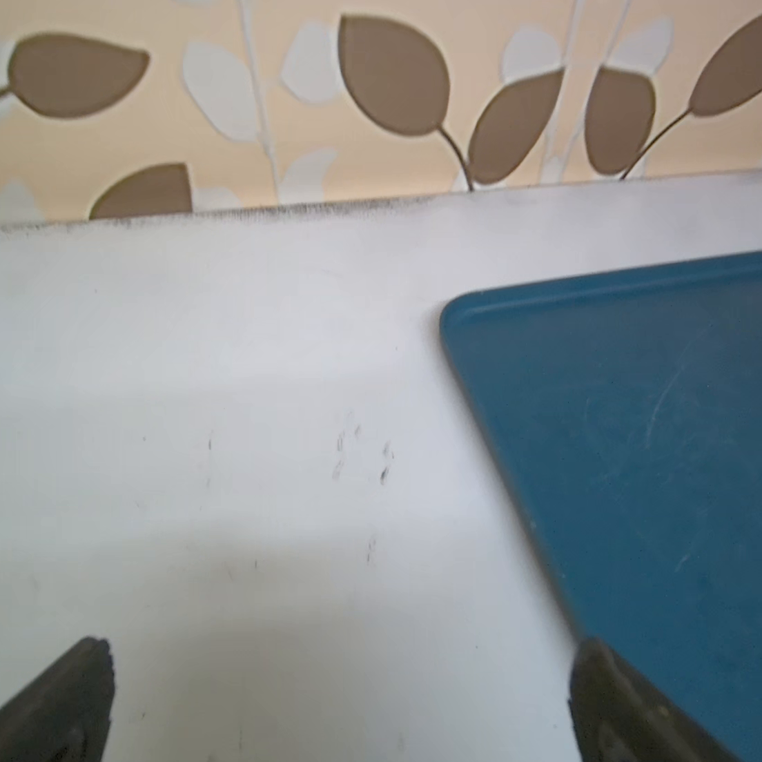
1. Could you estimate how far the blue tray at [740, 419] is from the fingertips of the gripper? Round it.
approx. 27 centimeters
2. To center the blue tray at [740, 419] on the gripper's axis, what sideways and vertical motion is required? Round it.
22 centimeters to the right / 3 centimeters down
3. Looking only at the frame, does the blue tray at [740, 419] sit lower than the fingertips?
no
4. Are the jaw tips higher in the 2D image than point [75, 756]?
yes
